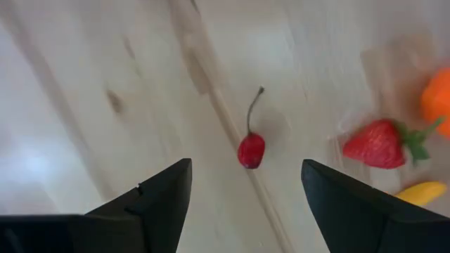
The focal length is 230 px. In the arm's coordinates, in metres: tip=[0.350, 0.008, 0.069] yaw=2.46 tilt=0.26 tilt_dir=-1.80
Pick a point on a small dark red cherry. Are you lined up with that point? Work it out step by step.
Small dark red cherry: at (251, 149)
Going straight down, the gripper lands at: (250, 147)
Offset right in the picture ≈ 0.001 m
Offset up in the picture ≈ -0.002 m
Picture right, in the arm's axes = (cos(yaw), sin(yaw)) = (cos(2.46), sin(2.46)) = (-0.777, 0.630)
Picture up, in the arm's axes = (-sin(yaw), cos(yaw)) = (-0.630, -0.777)
Move = offset right × picture right + offset up × picture up = 0.001 × (-0.777, 0.630) + (-0.002) × (-0.630, -0.777) = (0.000, 0.002) m
Target = tip + move = (0.350, 0.008) + (0.000, 0.002) = (0.350, 0.010) m
Distance to move = √(0.000² + 0.002²) = 0.002 m
Lined up (within 0.02 m)? 0.002 < 0.02, so yes
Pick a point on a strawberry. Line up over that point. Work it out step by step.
Strawberry: at (381, 143)
Going straight down, the gripper lands at: (250, 147)
Offset right in the picture ≈ 0.080 m
Offset up in the picture ≈ 0.007 m
Picture right, in the arm's axes = (cos(yaw), sin(yaw)) = (cos(2.46), sin(2.46)) = (-0.777, 0.630)
Picture up, in the arm's axes = (-sin(yaw), cos(yaw)) = (-0.630, -0.777)
Move = offset right × picture right + offset up × picture up = 0.080 × (-0.777, 0.630) + 0.007 × (-0.630, -0.777) = (-0.067, 0.045) m
Target = tip + move = (0.350, 0.008) + (-0.067, 0.045) = (0.283, 0.053) m
Distance to move = √((-0.067)² + 0.045²) = 0.081 m
Lined up before the move (within 0.02 m)? 0.081 ≥ 0.02, so no
